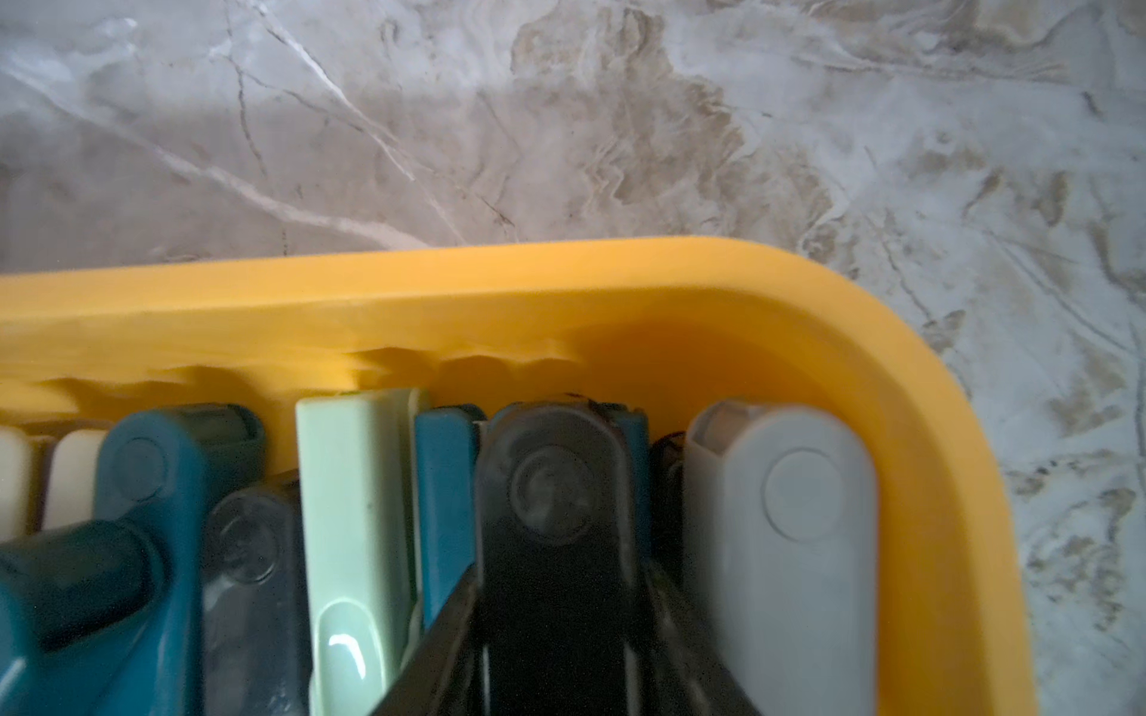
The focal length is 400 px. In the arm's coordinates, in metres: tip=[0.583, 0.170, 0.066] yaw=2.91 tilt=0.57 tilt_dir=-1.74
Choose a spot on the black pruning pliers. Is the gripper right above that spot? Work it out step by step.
Black pruning pliers: pixel (551, 496)
Spot straight below the gripper: (567, 584)
Error right in the picture ≈ -0.002 m
Error up in the picture ≈ 0.025 m
Picture right, in the arm's axes = (cos(yaw), sin(yaw)) = (cos(2.91), sin(2.91)) = (-0.973, 0.230)
Picture up, in the arm's axes = (-sin(yaw), cos(yaw)) = (-0.230, -0.973)
Move = error right × picture right + error up × picture up = -0.002 × (-0.973, 0.230) + 0.025 × (-0.230, -0.973) = (-0.004, -0.025) m
Goal = tip + move = (0.583, 0.170) + (-0.004, -0.025) = (0.579, 0.145) m
Distance to move = √((-0.004)² + (-0.025)²) = 0.025 m
Lined up (within 0.02 m)? 0.025 ≥ 0.02, so no
